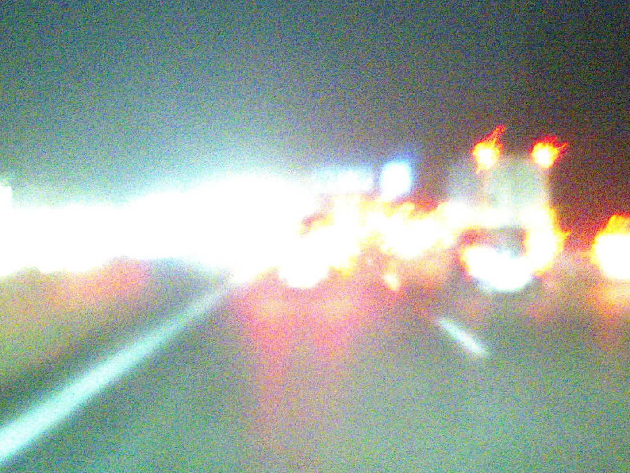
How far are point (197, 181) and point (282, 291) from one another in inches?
918

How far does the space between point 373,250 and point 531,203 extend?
28830 mm

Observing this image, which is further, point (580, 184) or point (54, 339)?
point (580, 184)

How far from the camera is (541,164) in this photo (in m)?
56.7

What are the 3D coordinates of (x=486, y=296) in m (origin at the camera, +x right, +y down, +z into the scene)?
(3.13, 1.08, 27.59)

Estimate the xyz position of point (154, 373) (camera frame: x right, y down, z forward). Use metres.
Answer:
(-1.58, 1.34, 14.96)

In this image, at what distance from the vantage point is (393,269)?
28816 millimetres

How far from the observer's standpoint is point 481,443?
10611 mm

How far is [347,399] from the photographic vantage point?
12794mm

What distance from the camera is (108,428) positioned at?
11.0 metres

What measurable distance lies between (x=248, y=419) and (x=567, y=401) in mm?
2641

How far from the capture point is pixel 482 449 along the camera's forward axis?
10.2 m

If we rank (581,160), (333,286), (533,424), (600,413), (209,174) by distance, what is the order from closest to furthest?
(533,424), (600,413), (333,286), (209,174), (581,160)

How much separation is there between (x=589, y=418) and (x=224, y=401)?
2983 mm

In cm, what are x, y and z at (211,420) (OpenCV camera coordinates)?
(-78, 138, 1145)

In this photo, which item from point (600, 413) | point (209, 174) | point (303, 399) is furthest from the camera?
point (209, 174)

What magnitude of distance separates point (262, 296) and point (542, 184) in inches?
1168

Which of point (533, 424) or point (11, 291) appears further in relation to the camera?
point (11, 291)

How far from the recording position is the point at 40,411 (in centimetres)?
1187

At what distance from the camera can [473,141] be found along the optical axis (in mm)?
56804

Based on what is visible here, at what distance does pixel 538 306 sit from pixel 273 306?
16.5ft

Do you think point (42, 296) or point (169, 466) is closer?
point (169, 466)

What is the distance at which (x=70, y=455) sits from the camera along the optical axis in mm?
9868
